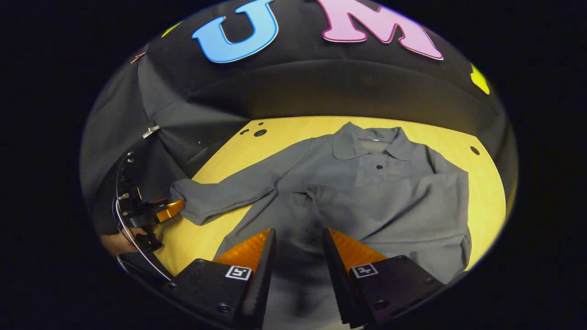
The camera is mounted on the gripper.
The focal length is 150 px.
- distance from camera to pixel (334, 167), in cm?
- 32.5 cm
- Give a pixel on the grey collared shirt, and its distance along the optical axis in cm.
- (367, 192), 25.0 cm
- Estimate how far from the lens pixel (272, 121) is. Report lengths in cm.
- 59.6 cm
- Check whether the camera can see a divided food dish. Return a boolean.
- false
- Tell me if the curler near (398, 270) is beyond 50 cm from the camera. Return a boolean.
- not visible
